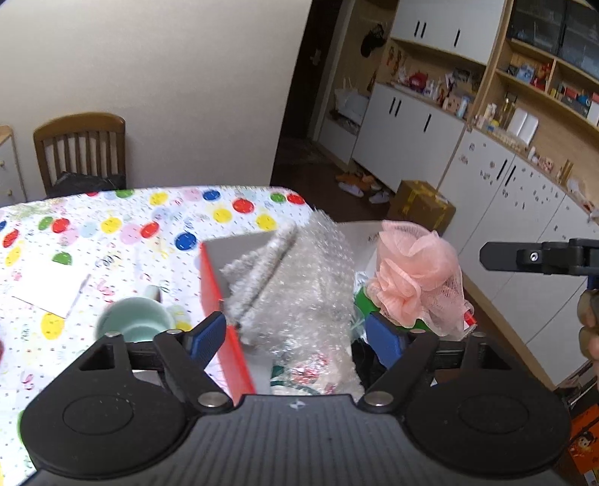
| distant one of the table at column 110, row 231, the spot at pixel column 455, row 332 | The table at column 110, row 231 |
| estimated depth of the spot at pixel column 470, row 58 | 129.2 centimetres |
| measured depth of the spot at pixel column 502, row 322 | 140.0 centimetres |
